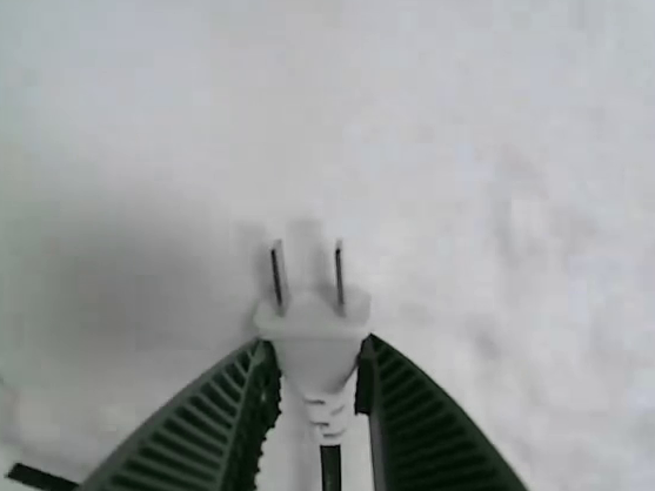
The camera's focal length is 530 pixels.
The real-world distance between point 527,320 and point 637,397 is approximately 2 in.
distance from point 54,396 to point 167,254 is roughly 2 in
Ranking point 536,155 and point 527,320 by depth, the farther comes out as point 527,320.
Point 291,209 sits 4 in from the camera.
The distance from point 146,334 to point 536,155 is 3 in.
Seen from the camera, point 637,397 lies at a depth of 5 in.
